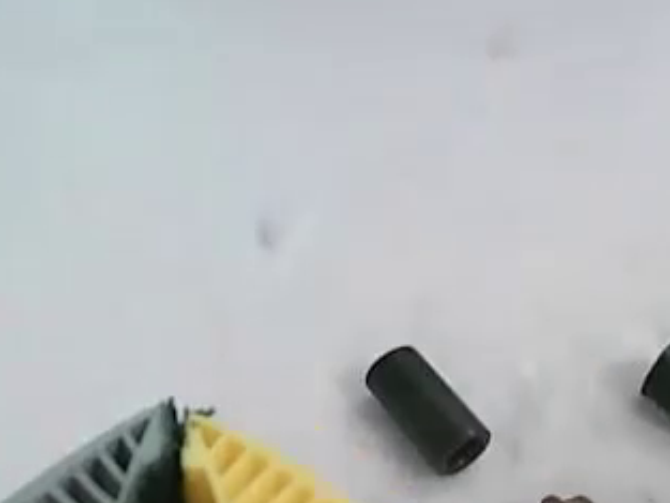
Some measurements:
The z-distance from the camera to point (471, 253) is 33 cm.
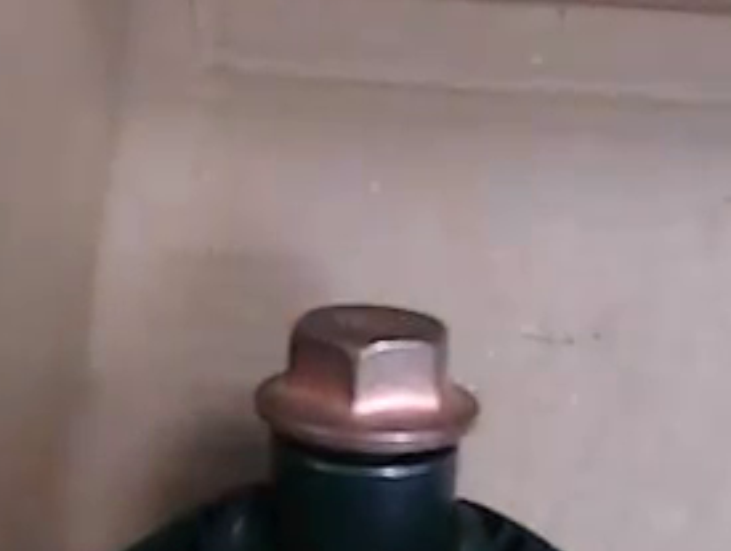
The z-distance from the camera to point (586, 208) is 14 cm.
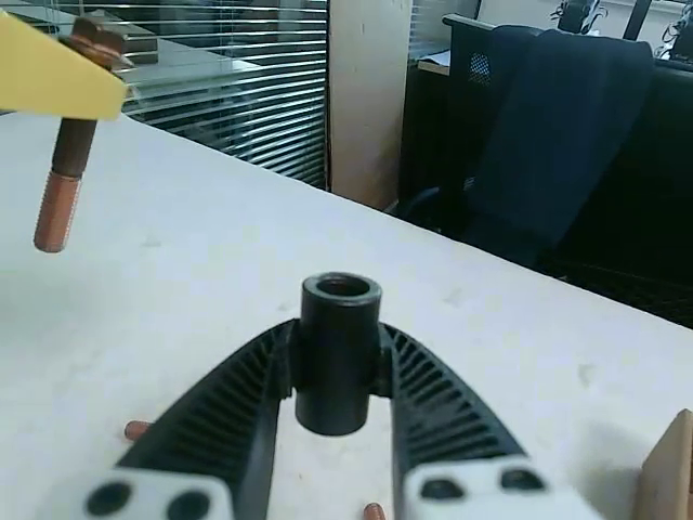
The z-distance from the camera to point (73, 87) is 13 cm.
